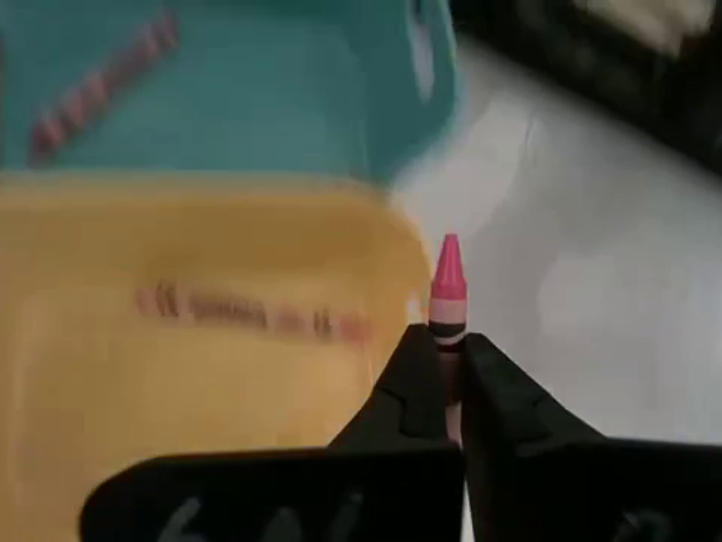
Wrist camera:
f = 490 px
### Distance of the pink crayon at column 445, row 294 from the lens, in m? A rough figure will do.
0.10 meters.

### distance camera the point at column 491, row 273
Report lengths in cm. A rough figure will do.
25 centimeters.

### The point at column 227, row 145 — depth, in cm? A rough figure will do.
23 centimeters.

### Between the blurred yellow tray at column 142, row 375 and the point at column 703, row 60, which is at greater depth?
The point at column 703, row 60.

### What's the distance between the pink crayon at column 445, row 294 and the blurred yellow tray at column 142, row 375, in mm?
142 millimeters.

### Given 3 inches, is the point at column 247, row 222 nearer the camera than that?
No.

